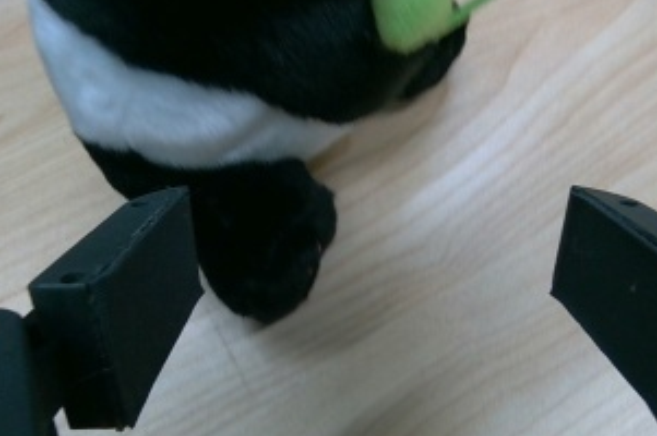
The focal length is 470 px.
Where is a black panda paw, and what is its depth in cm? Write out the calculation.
Position in the image: (263, 212)
Endpoints: (259, 165), (274, 321)
Apparent size = sqrt((274 - 259)**2 + (321 - 165)**2) = 157 px
Physical size ~ 4.9 cm
Distance = focal length * physical size / apparent size = 470 * 4.9 / 157 = 14.7 cm
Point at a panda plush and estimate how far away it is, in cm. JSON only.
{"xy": [219, 68], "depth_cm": 10.3}
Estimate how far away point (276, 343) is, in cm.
15.7
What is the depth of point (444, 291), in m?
0.165
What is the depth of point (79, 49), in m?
0.105
